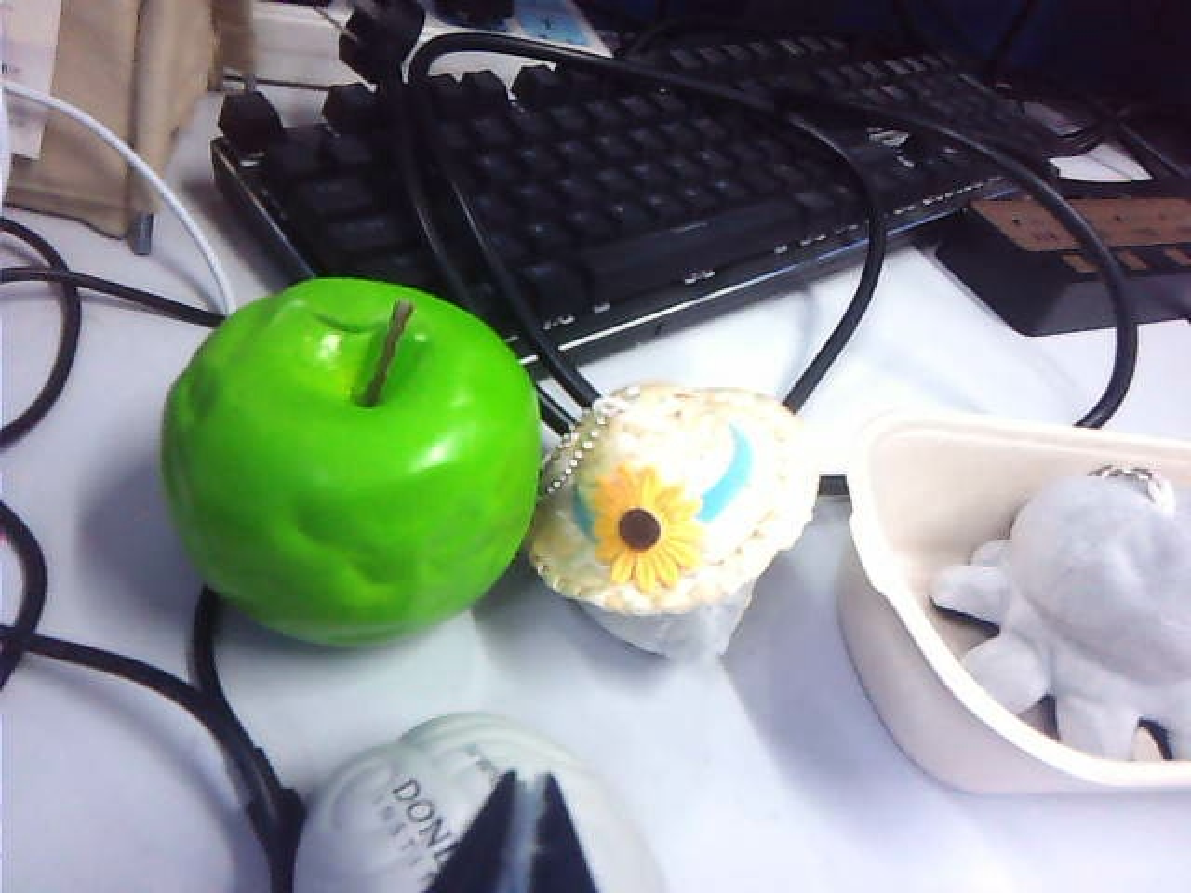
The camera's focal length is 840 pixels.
Question: In the image, should the black keyboard at pixel x=635, y=205 move up or down to reach the green apple?
Answer: Down.

Question: Depth relative to the camera, the black keyboard at pixel x=635, y=205 vs the green apple: closer or farther?
Answer: Farther.

Question: With respect to the green apple, is the black keyboard at pixel x=635, y=205 on the right or the left as seen in the photo?
Answer: Right.

Question: Does the green apple have a width above 20 centimeters? True or false?
Answer: False.

